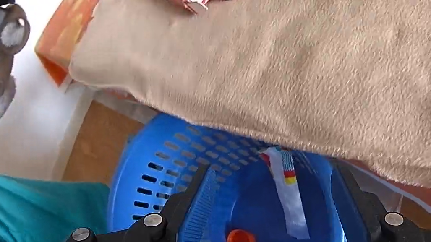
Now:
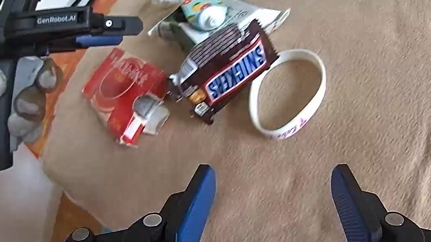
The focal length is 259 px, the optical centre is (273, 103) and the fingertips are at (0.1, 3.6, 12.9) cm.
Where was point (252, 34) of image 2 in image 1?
out of view
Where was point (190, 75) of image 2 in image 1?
out of view
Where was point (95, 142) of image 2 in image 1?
[146, 21]
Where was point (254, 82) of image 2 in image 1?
out of view
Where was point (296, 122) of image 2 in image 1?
out of view
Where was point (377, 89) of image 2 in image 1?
out of view
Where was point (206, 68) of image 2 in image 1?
out of view
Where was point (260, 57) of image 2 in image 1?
out of view
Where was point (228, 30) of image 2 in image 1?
out of view
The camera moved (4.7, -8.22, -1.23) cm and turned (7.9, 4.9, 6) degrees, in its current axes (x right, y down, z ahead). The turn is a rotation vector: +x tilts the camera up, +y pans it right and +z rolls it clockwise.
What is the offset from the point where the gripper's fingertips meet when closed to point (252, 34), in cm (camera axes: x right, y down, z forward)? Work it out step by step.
In image 1: out of view, so can't triangulate
Depth ≈ 17.5 cm
Right of the camera = (x - centre x) * depth / focal length = (252 - 273) * 17.5 / 259 = -1.4 cm
Down from the camera = (y - centre y) * depth / focal length = (34 - 103) * 17.5 / 259 = -4.7 cm
From the fingertips = (right, down, depth) - fingertips = (-1.4, -4.7, 17.5) - (0.1, 3.6, 12.9) = (-1.5, -8.3, 4.6) cm
Between the fingers? no
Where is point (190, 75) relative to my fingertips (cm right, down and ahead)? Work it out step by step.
In image 1: out of view, so can't triangulate
Depth ≈ 18.3 cm
Right of the camera ≈ -6.1 cm
Down from the camera ≈ -2.0 cm
From the fingertips = (right, down, depth) - fingertips = (-6.1, -2.0, 18.3) - (0.1, 3.6, 12.9) = (-6.2, -5.6, 5.4) cm
Between the fingers? no
